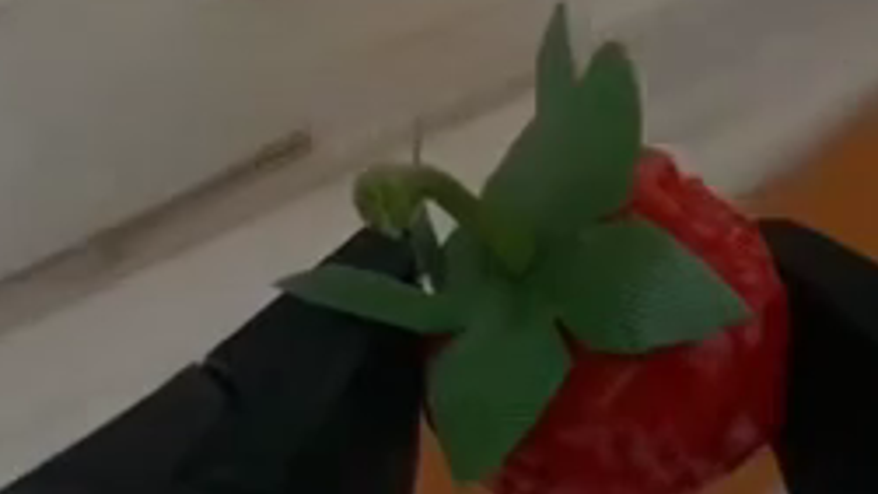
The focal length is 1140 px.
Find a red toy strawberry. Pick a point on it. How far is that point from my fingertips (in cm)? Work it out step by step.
Where the fingertips would meet: pixel (592, 283), depth ≈ 11.0 cm
Red toy strawberry: pixel (599, 303), depth ≈ 8.5 cm
Ahead = object depth - fingertip depth = 8.5 - 11.0 = -2.5 cm
Right of the fingertips ≈ -0.2 cm
Down from the fingertips ≈ -0.3 cm
Distance = √(ahead² + right² + down²) = √((-2.5)² + (-0.2)² + (-0.3)²) = 2.5 cm
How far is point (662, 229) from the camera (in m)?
0.088
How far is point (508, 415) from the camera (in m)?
0.085
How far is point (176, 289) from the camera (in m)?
0.195
